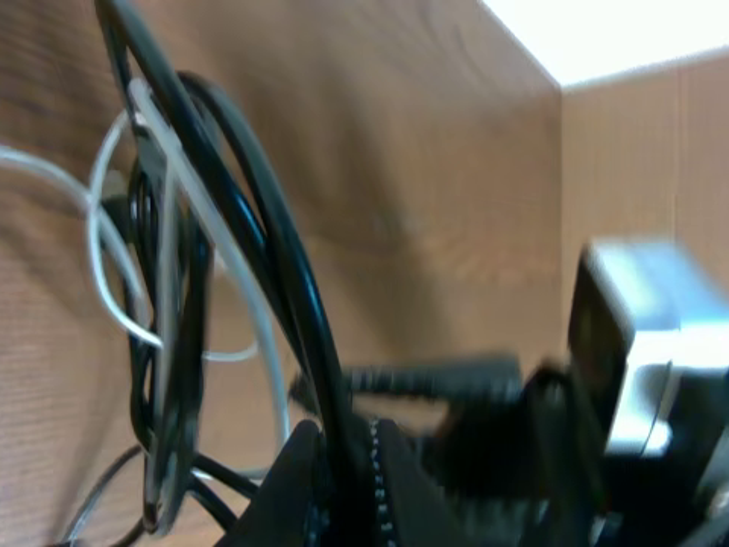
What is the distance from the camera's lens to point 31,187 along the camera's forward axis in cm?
22.7

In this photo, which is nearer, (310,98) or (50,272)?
(50,272)

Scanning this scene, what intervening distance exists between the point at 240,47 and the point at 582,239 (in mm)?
700

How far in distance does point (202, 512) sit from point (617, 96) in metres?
0.854

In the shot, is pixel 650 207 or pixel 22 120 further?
pixel 650 207

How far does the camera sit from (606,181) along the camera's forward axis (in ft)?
2.720

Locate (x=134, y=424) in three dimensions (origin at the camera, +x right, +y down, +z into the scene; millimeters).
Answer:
(-124, 82, 261)

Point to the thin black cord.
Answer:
(257, 211)

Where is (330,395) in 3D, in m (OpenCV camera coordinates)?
(-0.006, 0.022, 0.090)

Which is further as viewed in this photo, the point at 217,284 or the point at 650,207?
the point at 650,207

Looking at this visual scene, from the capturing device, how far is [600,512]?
0.142m

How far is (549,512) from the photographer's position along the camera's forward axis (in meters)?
0.142

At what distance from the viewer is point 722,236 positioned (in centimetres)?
72.9

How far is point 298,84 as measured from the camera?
0.368m

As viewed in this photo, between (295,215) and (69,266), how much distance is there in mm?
162

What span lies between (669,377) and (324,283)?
0.970 ft

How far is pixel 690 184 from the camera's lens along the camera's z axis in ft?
2.478

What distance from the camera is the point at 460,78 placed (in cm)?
57.9
